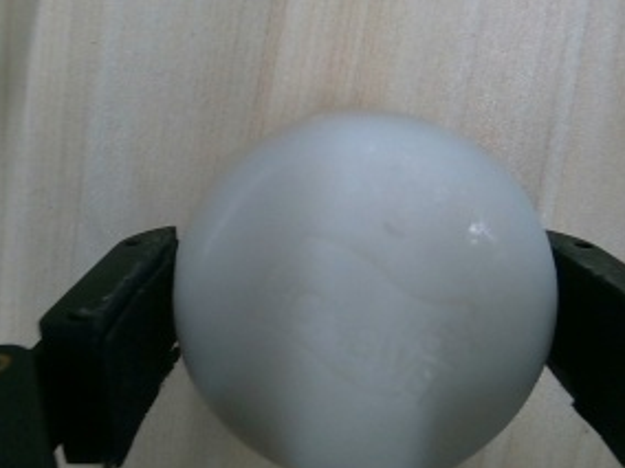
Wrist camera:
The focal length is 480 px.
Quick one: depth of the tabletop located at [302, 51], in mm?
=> 104 millimeters
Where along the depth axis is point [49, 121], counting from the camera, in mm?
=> 106 millimeters
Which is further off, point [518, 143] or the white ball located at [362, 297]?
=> point [518, 143]
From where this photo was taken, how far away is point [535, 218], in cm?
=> 7.6 centimeters
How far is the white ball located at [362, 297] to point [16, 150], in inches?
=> 3.5 inches
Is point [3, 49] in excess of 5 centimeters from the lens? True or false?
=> true
